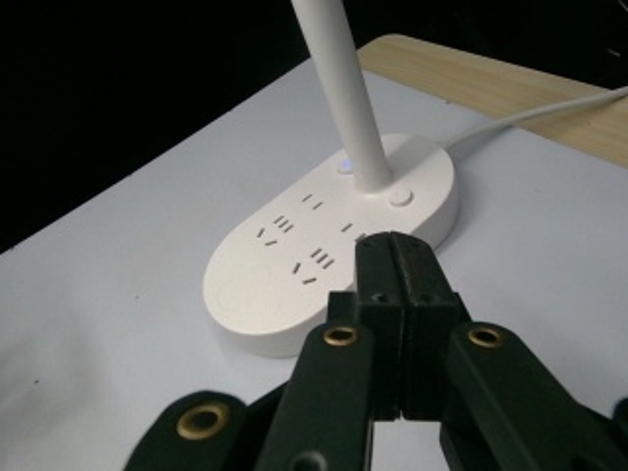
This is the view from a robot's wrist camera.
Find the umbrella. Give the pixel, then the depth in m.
Not in the image
Where in the image do you see a stem, and how far from the camera (in m)?
x=342, y=89, 0.217 m
